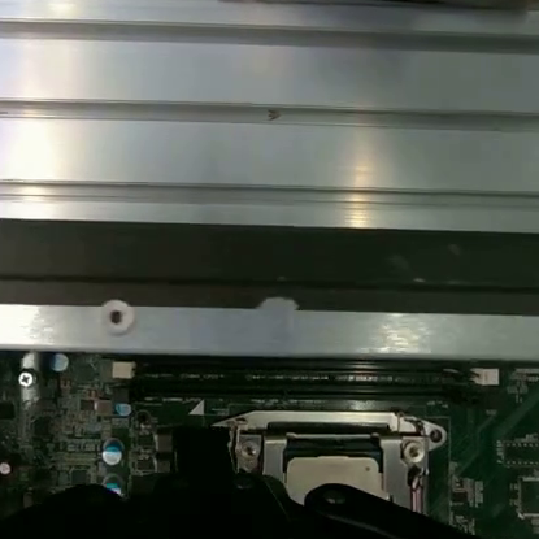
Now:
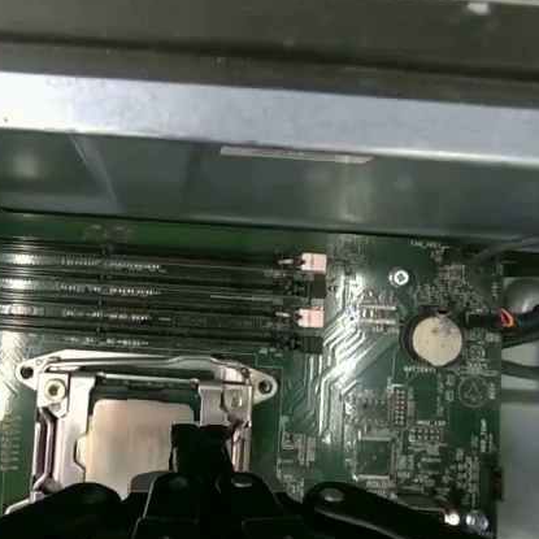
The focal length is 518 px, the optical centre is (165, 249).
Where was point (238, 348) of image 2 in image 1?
[409, 402]
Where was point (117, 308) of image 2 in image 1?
[299, 370]
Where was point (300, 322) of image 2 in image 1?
[476, 380]
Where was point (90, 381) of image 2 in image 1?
[282, 442]
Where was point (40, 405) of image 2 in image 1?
[236, 464]
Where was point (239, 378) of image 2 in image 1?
[413, 429]
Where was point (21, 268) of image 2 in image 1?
hidden
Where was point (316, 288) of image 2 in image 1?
hidden
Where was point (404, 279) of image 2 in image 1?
out of view
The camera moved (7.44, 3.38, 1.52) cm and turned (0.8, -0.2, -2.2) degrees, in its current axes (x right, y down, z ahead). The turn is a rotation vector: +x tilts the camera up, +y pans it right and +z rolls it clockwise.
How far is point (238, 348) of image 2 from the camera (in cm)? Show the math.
Match in image 1: (409, 402)
Lens distortion: small
Without the rotation = (409, 402) rotated by (-0.8, 0.2, 2.2) degrees = (406, 420)
Shift in x = 406 - 238 = 168 px
Pixels from centre = 406 - 165 = 241 px
Depth = (focal length * move right - pixels from centre * move ahead) / shift = (518 * 7.44 - 241 * 1.52) / 168 = (3853.92 - 366.32) / 168 = 3487.6 / 168 = 20.8 cm
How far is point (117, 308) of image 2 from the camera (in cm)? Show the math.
Match in image 1: (299, 370)
Lens distortion: small
Without the rotation = (299, 370) rotated by (-0.8, 0.2, 2.2) degrees = (296, 383)
Shift in x = 296 - 117 = 179 px
Pixels from centre = 296 - 165 = 131 px
Depth = (focal length * move right - pixels from centre * move ahead) / shift = (518 * 7.44 - 131 * 1.52) / 179 = (3853.92 - 199.12) / 179 = 3654.8 / 179 = 20.4 cm
